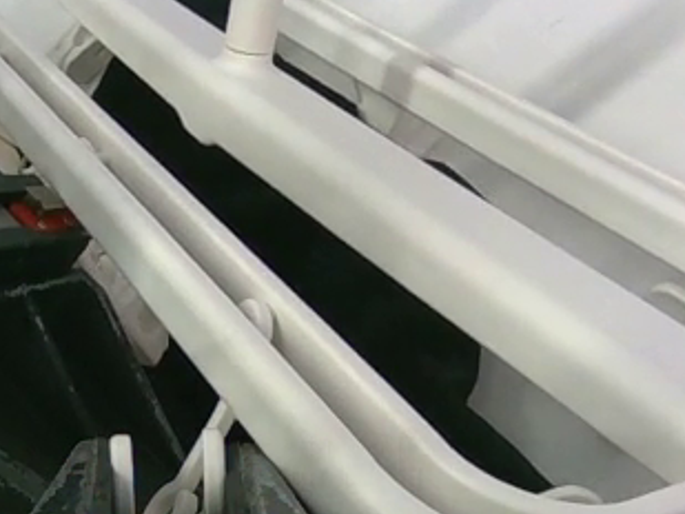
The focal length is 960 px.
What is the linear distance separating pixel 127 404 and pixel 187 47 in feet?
0.29

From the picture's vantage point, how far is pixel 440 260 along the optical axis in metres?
0.18

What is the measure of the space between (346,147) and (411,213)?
0.03 metres

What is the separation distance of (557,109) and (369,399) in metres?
0.20

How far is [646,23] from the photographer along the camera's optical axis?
1.059 ft

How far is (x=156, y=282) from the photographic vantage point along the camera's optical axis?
16.2 centimetres

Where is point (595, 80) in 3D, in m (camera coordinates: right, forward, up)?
(0.076, 0.319, 0.053)

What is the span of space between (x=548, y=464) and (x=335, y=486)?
15.2 cm

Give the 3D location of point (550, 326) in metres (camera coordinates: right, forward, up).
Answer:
(0.033, 0.164, -0.012)

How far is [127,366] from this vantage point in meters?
0.19

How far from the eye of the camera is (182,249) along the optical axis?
175mm

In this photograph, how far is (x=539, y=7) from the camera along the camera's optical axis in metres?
0.34

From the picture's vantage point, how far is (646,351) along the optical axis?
15.8cm

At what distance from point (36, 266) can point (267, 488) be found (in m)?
0.08

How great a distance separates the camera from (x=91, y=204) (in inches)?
7.11

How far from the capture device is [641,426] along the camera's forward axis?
15.3 cm

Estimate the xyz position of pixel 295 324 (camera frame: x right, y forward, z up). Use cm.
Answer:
(-0.8, 15.2, -1.1)
